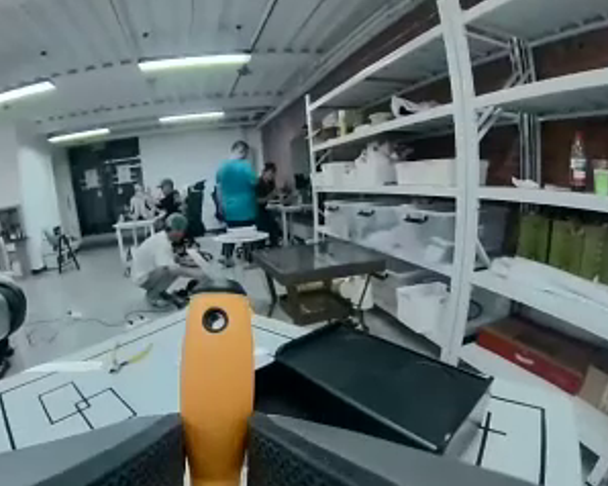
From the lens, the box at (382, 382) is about 0.4 m away.
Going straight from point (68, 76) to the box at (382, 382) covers 4.7 m.
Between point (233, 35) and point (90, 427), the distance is 4.1 m.
